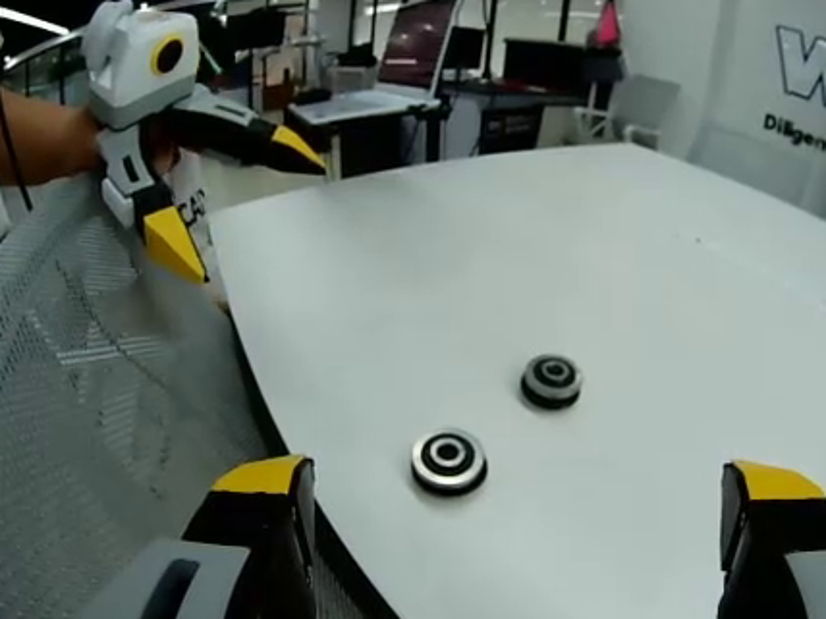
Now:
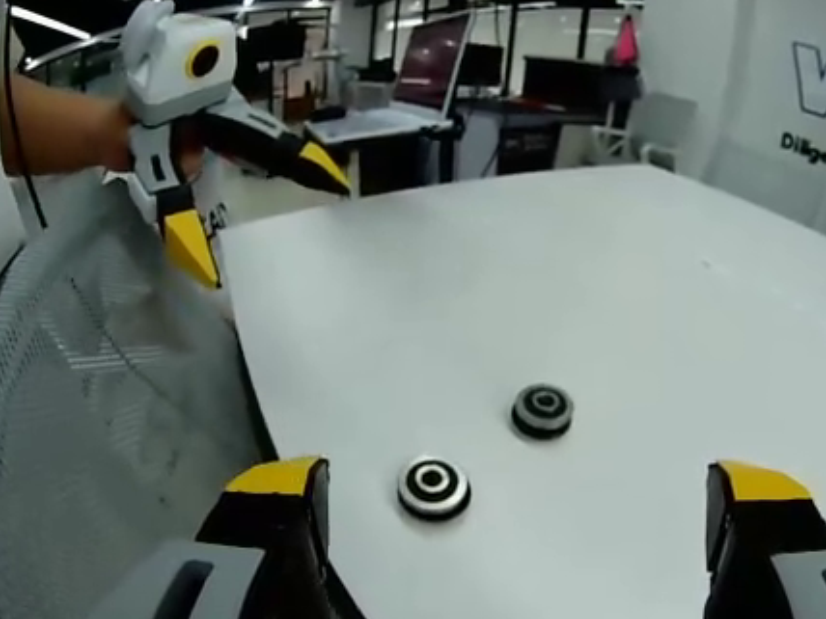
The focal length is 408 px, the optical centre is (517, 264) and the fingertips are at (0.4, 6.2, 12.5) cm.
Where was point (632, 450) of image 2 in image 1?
[642, 419]
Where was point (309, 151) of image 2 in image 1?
[282, 136]
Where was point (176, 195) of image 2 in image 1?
[153, 194]
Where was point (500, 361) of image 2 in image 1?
[503, 334]
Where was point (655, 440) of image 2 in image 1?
[664, 410]
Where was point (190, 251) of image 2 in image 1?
[172, 248]
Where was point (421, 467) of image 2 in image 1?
[436, 441]
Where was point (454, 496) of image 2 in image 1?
[471, 470]
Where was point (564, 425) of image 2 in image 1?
[574, 394]
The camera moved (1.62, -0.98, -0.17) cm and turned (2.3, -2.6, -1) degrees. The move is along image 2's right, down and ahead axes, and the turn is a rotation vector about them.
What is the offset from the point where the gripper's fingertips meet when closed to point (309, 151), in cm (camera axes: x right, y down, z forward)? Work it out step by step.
Match in image 1: (282, 136)
Lens distortion: too large to triangulate
Estimated depth ≈ 25.0 cm
Right of the camera ≈ -14.5 cm
Down from the camera ≈ -7.9 cm
Offset = (right, down, depth) - fingertips = (-14.5, -7.9, 25.0) - (0.4, 6.2, 12.5) = (-14.9, -14.1, 12.5) cm
Would closing now pinch that exact spot? no
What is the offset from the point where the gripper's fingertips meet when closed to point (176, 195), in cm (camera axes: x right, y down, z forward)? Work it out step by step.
Match in image 1: (153, 194)
Lens distortion: too large to triangulate
Estimated depth ≈ 17.8 cm
Right of the camera ≈ -20.4 cm
Down from the camera ≈ -4.1 cm
Offset = (right, down, depth) - fingertips = (-20.4, -4.1, 17.8) - (0.4, 6.2, 12.5) = (-20.8, -10.3, 5.3) cm
Would closing now pinch that exact spot? no
